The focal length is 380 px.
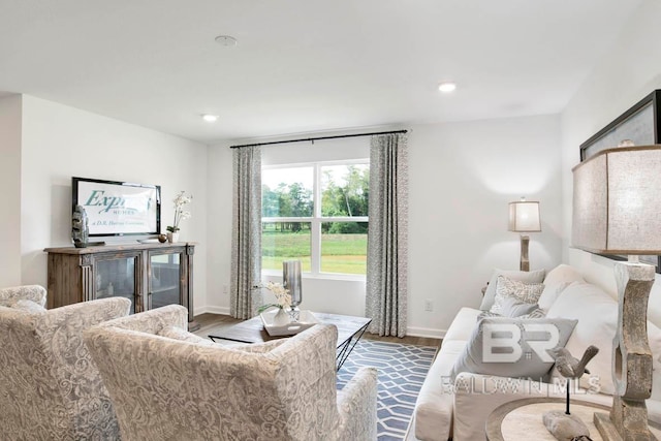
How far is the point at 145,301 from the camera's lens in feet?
13.4

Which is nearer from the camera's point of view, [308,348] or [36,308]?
[308,348]

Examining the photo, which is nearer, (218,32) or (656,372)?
(656,372)

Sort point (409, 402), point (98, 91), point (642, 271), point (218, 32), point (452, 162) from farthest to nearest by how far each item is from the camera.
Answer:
point (452, 162), point (98, 91), point (409, 402), point (218, 32), point (642, 271)

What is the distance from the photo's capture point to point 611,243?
984mm

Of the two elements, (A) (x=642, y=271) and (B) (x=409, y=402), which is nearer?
(A) (x=642, y=271)

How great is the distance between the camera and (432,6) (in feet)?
6.64

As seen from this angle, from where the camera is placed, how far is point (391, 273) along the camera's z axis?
14.3 ft

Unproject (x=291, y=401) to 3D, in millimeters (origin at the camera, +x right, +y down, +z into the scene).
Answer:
(-104, 484, 1022)

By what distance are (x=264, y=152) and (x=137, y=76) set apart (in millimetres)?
2293

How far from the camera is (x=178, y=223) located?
4965 millimetres

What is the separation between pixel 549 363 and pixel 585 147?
2009 mm

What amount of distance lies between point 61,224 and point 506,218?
451cm

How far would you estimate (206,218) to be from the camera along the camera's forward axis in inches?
218

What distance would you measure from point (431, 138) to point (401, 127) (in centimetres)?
37

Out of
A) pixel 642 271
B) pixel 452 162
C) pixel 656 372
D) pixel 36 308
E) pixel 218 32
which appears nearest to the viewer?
pixel 642 271

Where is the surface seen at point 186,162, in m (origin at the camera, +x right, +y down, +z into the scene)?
(-1.96, -0.79, 5.20)

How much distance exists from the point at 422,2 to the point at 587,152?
1871mm

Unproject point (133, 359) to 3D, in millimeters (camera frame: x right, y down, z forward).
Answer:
(-583, 413, 1130)

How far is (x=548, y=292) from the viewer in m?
2.73

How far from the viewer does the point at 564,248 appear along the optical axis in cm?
379

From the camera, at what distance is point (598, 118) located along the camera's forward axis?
272cm

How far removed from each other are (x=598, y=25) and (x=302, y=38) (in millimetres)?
1743
